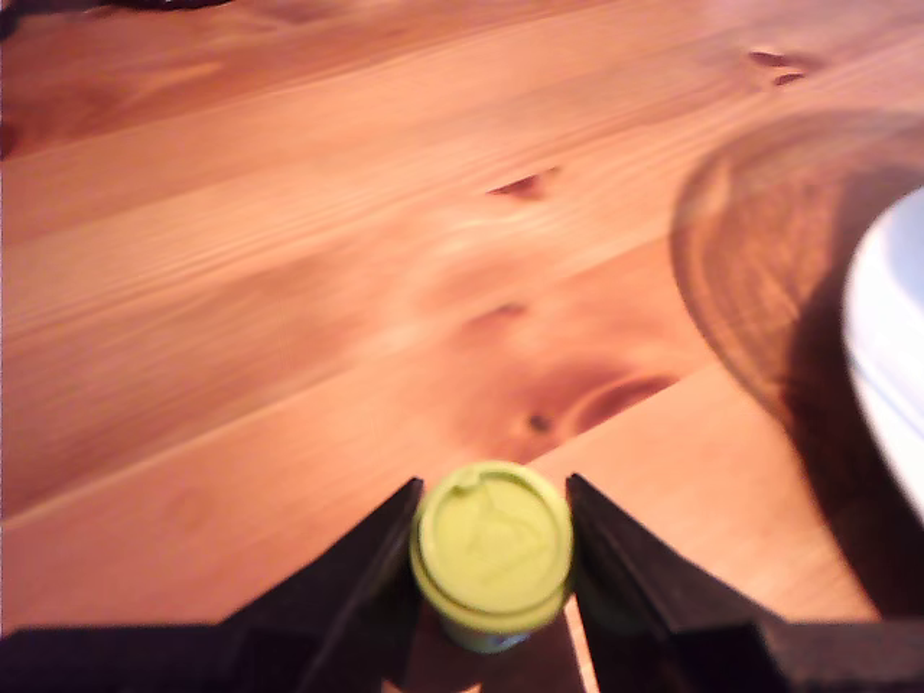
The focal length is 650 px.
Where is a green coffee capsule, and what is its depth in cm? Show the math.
Pixel: (491, 550)
Endpoints: (450, 475), (544, 626)
Size in pixels = sqrt((544 - 450)^2 + (626 - 475)^2) = 178 px
Real size: about 2.9 cm
Distance from the camera = focal length * real size / size in pixels = 650 * 2.9 / 178 = 10.6 cm
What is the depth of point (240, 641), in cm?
5.8
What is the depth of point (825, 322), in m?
0.19
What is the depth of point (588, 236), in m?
0.21
